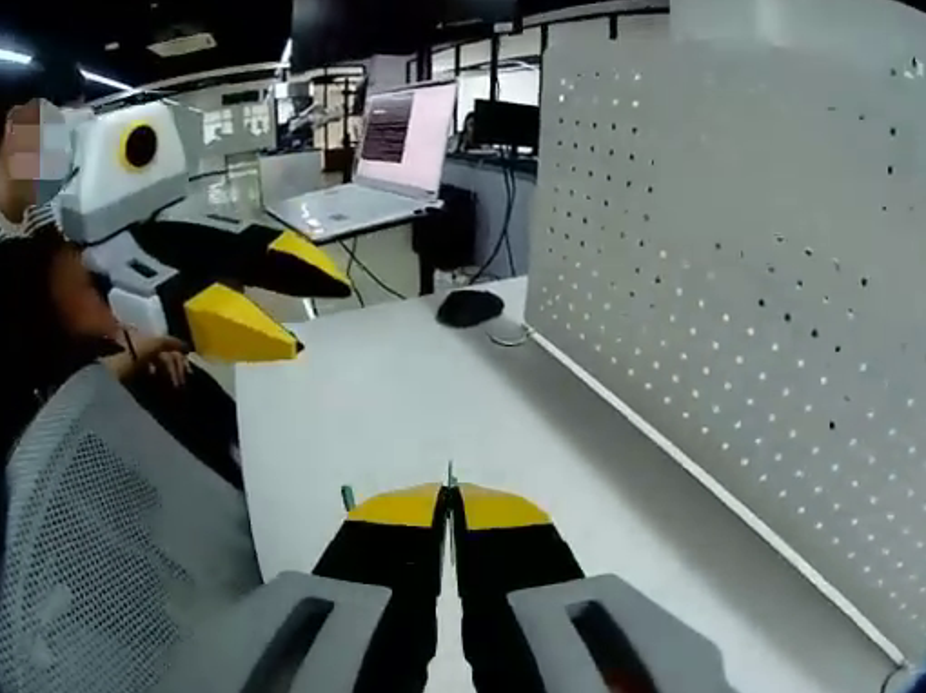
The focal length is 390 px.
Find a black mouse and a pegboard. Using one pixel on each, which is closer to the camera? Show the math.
Black mouse: at (467, 307), depth ≈ 54.9 cm
Pegboard: at (761, 265), depth ≈ 21.0 cm
Comparison: 21.0 < 54.9
Answer: pegboard
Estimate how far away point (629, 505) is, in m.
0.27
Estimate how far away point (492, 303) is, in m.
0.56
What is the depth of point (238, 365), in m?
0.44
